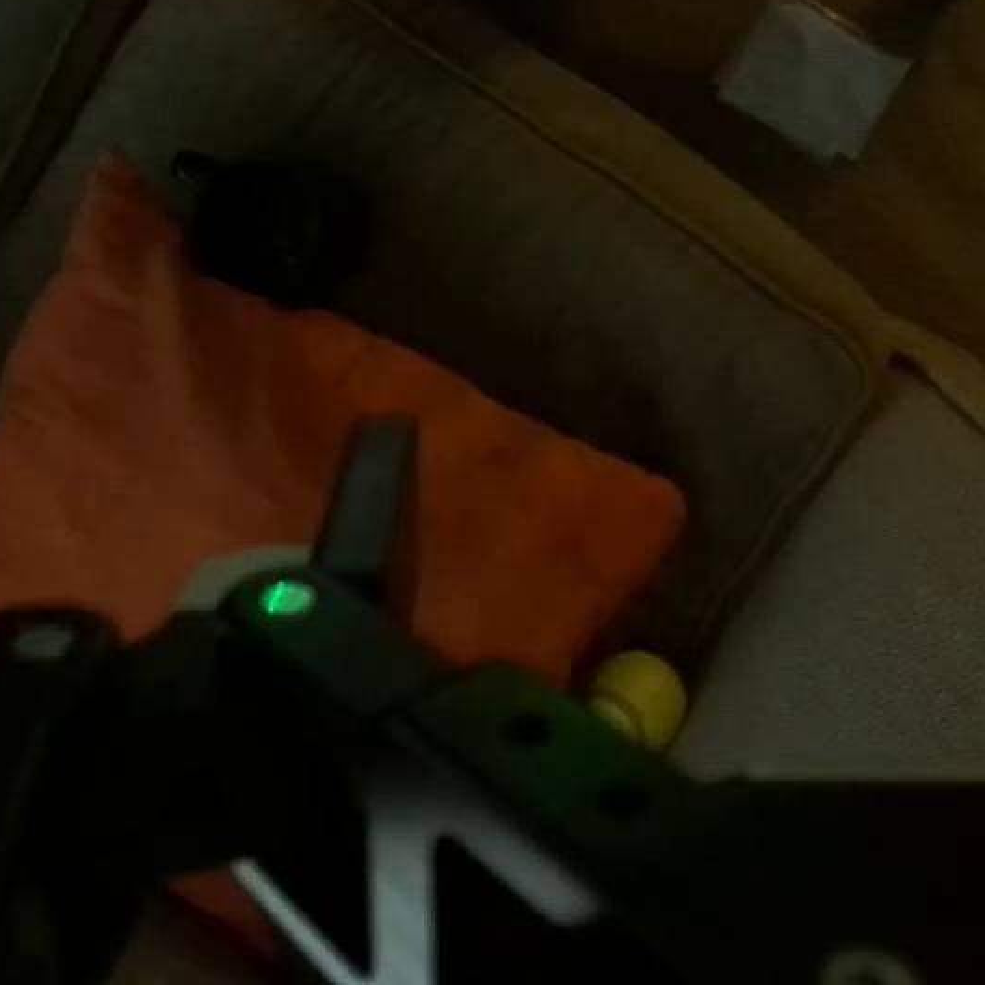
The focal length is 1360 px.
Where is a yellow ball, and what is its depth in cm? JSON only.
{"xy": [638, 690], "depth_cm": 83.8}
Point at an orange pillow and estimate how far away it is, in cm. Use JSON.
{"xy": [184, 393], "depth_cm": 76.0}
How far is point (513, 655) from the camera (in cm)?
77.0
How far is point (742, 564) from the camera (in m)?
0.857
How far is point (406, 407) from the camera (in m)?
0.803
